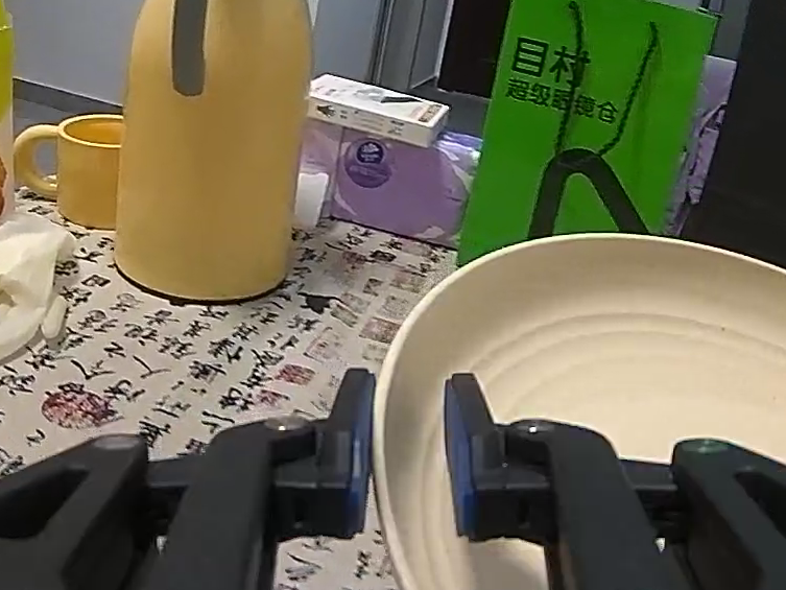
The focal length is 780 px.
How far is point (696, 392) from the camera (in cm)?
20.5
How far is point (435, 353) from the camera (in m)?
0.180
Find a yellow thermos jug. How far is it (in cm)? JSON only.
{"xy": [211, 99], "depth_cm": 52.6}
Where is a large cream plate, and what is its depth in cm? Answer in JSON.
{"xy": [712, 392], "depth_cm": 20.6}
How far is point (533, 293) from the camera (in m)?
0.210
